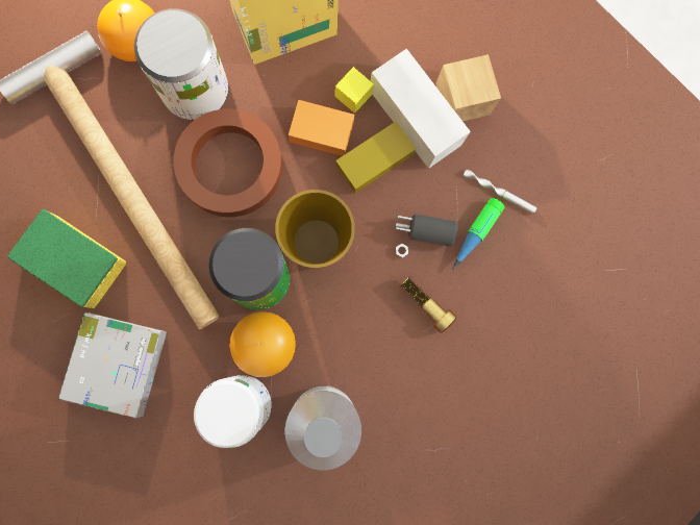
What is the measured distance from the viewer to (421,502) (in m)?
0.69

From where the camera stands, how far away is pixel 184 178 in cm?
70.2

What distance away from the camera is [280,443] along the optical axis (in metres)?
0.69

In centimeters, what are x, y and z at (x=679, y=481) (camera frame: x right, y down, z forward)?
(34.5, 22.9, 70.1)

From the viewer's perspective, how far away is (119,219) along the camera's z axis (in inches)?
28.27

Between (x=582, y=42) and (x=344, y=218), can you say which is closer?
(x=344, y=218)

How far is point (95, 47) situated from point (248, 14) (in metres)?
0.20

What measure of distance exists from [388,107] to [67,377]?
43.3 centimetres

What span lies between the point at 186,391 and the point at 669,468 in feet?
1.67

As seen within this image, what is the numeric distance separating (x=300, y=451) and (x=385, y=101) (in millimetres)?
376

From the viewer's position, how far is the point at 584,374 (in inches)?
28.08

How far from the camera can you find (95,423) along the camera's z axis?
68.8 centimetres

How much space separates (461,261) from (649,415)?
0.26m

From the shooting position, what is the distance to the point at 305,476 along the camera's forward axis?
0.69 meters

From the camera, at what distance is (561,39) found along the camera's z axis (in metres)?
0.76

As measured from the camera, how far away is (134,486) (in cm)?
68.1

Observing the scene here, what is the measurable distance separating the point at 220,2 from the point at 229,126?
154mm

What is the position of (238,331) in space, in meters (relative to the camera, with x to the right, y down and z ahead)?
(-0.110, 0.068, 0.657)

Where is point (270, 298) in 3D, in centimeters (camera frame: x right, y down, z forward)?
(-7.5, 3.4, 63.3)

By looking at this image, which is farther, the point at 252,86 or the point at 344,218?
the point at 252,86
